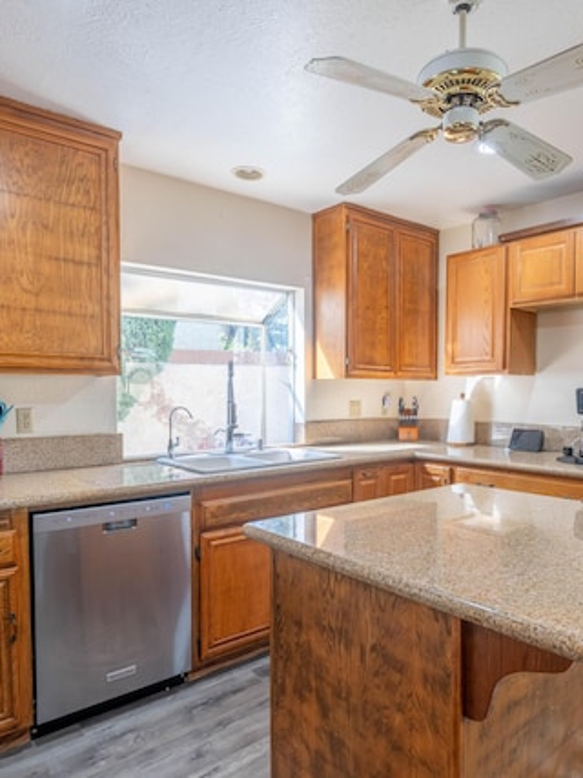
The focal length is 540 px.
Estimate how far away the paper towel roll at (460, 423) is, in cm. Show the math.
Edge pixels: (462, 394), (460, 445)
Actual span: about 34.2 cm
Span in pixels = sqrt((462 - 460)^2 + (445 - 394)^2) = 51 px
Distance = focal length * actual span / span in pixels = 540 * 34.2 / 51 = 362.1 cm
